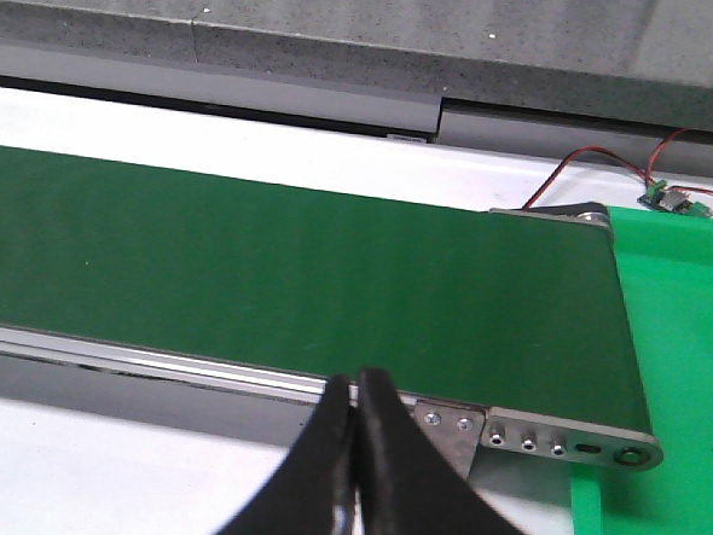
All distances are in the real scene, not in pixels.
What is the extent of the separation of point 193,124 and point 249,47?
10.1 centimetres

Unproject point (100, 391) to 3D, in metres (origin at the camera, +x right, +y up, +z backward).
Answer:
(-0.143, -0.070, -0.336)

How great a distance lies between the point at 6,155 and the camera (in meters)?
0.412

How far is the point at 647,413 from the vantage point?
0.939ft

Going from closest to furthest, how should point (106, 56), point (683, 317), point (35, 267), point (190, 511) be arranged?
1. point (190, 511)
2. point (35, 267)
3. point (683, 317)
4. point (106, 56)

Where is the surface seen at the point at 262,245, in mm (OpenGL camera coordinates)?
(-57, 13, -359)

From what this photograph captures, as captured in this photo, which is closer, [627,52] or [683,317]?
[683,317]

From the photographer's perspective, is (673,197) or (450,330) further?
(673,197)

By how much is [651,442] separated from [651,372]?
0.124m

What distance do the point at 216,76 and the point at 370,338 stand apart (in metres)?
0.362

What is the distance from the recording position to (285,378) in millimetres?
296

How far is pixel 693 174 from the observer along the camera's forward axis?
0.547 m

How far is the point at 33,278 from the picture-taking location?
333 mm

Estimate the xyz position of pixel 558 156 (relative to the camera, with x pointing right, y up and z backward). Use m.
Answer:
(0.190, 0.105, -0.563)

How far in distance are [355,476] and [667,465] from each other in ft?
1.025

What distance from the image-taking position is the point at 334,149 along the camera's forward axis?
55.2 cm

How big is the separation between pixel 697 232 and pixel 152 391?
39.4 centimetres

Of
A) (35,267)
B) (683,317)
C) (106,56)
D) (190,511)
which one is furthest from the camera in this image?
(106,56)

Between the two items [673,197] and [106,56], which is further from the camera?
[106,56]

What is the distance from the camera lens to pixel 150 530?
30.4 cm

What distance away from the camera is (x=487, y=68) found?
0.493 metres

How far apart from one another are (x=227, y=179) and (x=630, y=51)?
1.188 ft

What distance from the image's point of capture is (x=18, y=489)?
1.033 ft
